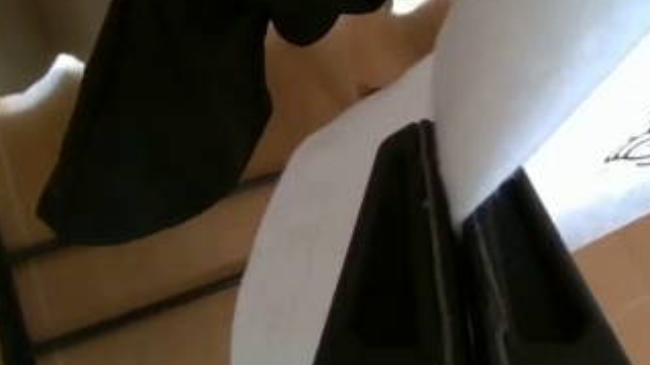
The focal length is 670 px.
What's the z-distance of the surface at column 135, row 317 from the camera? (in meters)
1.143 meters

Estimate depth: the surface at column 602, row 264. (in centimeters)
131.9 centimeters

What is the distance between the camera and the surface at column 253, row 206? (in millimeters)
1257 millimeters

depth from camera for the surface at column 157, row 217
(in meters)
0.487 meters

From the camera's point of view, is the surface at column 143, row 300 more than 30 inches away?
yes

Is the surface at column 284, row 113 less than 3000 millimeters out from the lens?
yes

